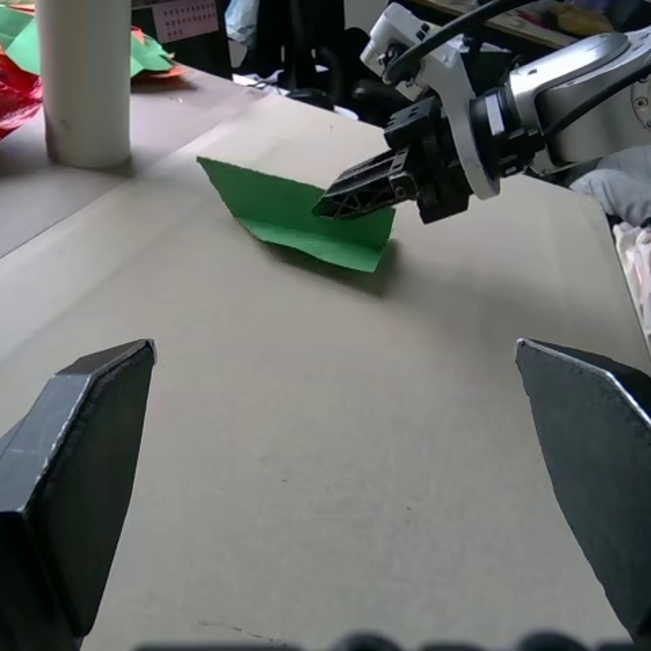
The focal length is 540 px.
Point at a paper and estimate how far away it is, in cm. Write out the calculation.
Pixel: (273, 206)
Endpoints: (220, 194), (385, 243)
Size in pixels = √((385 − 220)² + (243 − 194)²) = 172 px
Actual size ≈ 12.1 cm
Distance from the camera = focal length × actual size ÷ size in pixels = 540 × 12.1 ÷ 172 = 38.0 cm
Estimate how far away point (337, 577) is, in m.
0.20
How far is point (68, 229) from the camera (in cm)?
34.6
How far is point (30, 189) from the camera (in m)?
0.38
